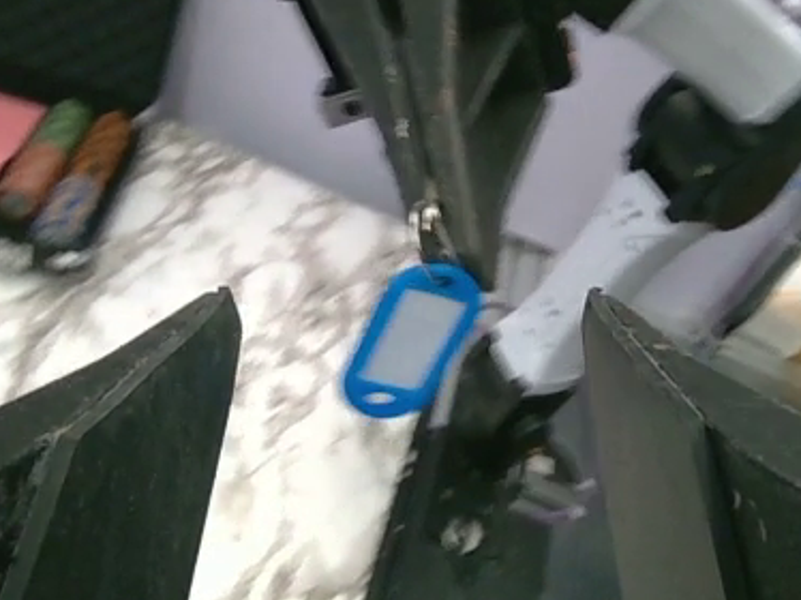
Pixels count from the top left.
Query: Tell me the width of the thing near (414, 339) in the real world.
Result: Around 0.8 inches
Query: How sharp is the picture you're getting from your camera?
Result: It is rather soft and blurry, especially in the background.
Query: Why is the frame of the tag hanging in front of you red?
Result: It isn't red; it's blue.
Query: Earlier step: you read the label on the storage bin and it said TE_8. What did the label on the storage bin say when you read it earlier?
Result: TE_8
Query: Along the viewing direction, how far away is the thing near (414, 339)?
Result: Around 7.4 inches
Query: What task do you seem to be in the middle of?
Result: A key tag is being held up by another gripper, perhaps to be handed over or grasped.
